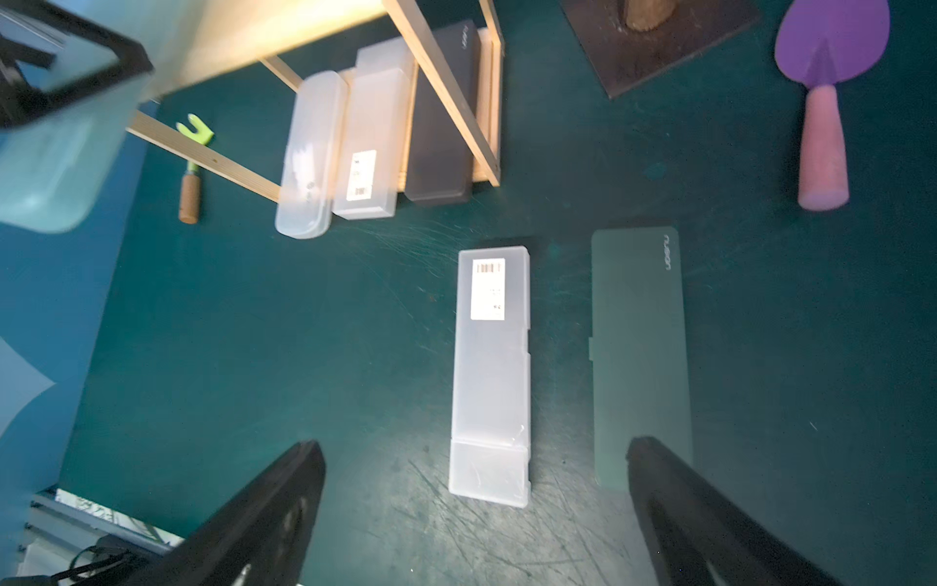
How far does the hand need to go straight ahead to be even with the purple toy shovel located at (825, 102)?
9.1 inches along the approach axis.
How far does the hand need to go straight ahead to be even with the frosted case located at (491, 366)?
7.1 inches along the approach axis.
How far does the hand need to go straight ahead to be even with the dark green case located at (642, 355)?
6.0 inches along the approach axis.
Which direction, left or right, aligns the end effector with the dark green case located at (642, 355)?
Right for the dark green case located at (642, 355).
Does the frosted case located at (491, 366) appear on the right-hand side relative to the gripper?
yes
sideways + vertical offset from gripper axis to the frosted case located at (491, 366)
In the gripper's own frame, pointing the fingers straight at the frosted case located at (491, 366) calls for a shift of 0.8 inches right and 4.7 inches down.
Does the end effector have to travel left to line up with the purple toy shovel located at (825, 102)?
no
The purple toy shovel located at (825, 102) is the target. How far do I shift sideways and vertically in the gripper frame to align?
The gripper should go 11.2 inches right and 3.4 inches up.
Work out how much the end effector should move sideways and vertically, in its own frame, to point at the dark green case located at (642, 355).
Aligning the claw with the dark green case located at (642, 355) in the gripper frame takes 5.6 inches right and 3.4 inches down.
